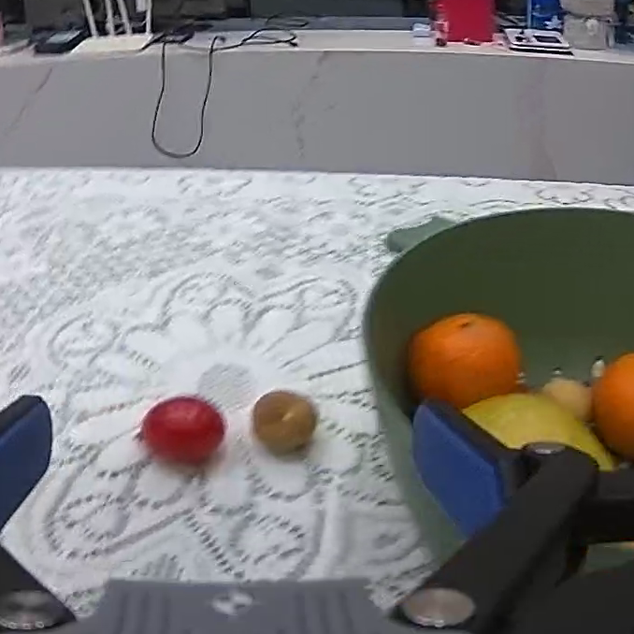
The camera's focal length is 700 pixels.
Suppose this photo were printed on window glass so it reads correctly from indoors. Seen from indoors, is the small red fruit at pixel x=180, y=428 to the right or left of the larger yellow-orange fruit at pixel x=466, y=356?
left
I want a half-size crop that excludes the larger yellow-orange fruit at pixel x=466, y=356. Which half do I discard, left or right?
right
If a marble started at the bowl at pixel x=584, y=284 and rolled straight toward the left edge of the photo, would it cross the photo's centre line?
yes
